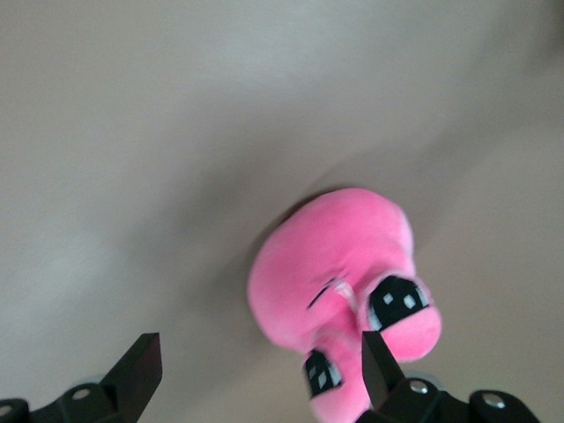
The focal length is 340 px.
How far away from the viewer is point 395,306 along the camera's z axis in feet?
0.785

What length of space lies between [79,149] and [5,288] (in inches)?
7.90

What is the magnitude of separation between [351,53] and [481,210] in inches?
9.87

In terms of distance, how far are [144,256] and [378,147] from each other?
30.3 centimetres

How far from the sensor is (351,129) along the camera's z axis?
37.8cm

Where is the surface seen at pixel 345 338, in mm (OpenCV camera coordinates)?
(45, 93, 252)

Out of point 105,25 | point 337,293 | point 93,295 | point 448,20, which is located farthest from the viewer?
point 93,295

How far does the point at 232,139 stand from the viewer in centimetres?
37.1

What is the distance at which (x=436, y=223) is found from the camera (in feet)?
1.391

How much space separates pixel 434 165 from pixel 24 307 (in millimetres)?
525

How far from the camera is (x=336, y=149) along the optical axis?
383mm

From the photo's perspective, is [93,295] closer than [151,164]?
No

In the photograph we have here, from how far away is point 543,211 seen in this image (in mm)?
431

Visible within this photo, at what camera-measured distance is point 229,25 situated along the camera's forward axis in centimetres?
33.4

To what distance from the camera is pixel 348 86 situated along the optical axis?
363 mm

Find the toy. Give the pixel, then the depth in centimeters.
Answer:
[330,256], 28.7 centimeters

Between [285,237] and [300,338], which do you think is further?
[285,237]

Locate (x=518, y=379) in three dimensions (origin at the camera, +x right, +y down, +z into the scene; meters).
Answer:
(0.363, 0.258, 0.522)
